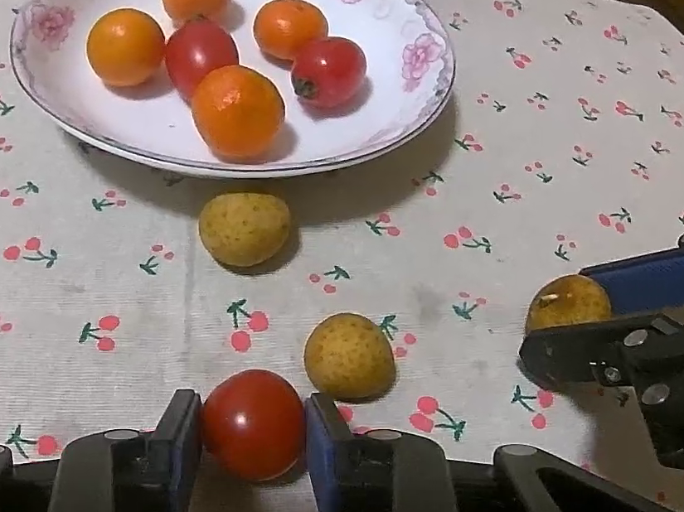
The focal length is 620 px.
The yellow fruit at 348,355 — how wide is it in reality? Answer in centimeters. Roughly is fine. I'd put it at 3 centimeters.
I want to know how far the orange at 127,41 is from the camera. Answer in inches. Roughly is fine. It's 9 inches away.
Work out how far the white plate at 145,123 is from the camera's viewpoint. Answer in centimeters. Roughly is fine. Around 24 centimeters.
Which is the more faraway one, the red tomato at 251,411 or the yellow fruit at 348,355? The yellow fruit is the more distant one.
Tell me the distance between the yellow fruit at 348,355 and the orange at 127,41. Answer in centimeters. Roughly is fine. My estimate is 15 centimeters.
